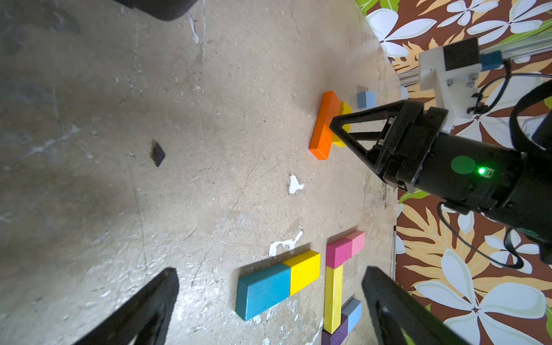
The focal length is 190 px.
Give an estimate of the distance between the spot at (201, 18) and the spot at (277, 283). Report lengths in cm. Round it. 23 cm
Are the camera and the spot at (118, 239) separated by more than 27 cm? No
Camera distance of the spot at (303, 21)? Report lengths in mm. 245 mm
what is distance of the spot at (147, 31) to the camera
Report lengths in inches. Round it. 5 in
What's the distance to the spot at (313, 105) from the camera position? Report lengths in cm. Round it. 26 cm
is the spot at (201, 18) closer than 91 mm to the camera No
